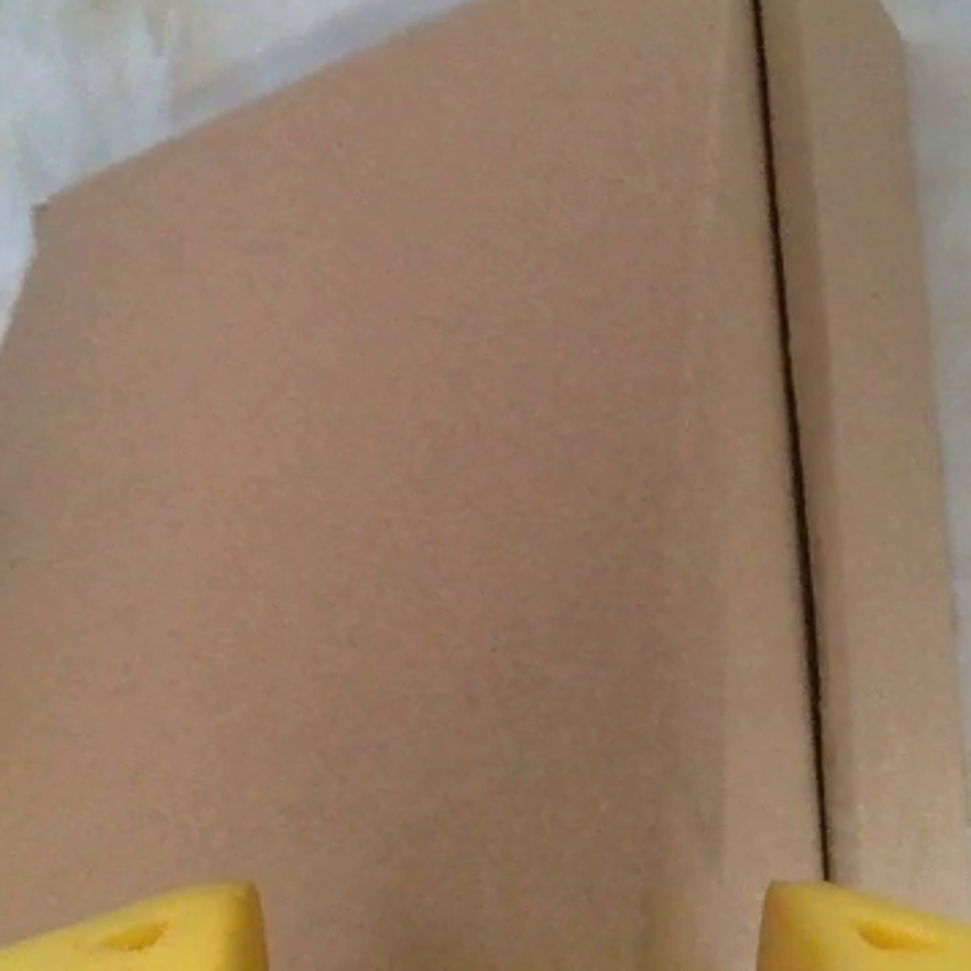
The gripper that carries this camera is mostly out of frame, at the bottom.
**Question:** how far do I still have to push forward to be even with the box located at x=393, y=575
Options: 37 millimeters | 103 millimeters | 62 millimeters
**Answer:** 37 millimeters

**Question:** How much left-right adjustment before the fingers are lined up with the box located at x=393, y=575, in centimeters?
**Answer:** left: 1.3 centimeters

